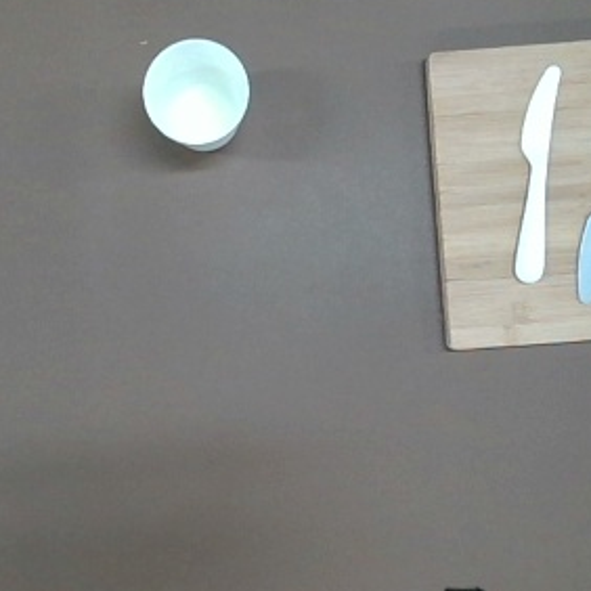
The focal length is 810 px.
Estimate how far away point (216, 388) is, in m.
0.666
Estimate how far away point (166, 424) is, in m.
0.667
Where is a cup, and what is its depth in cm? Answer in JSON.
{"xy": [198, 89], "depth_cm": 64.2}
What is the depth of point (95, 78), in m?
0.667
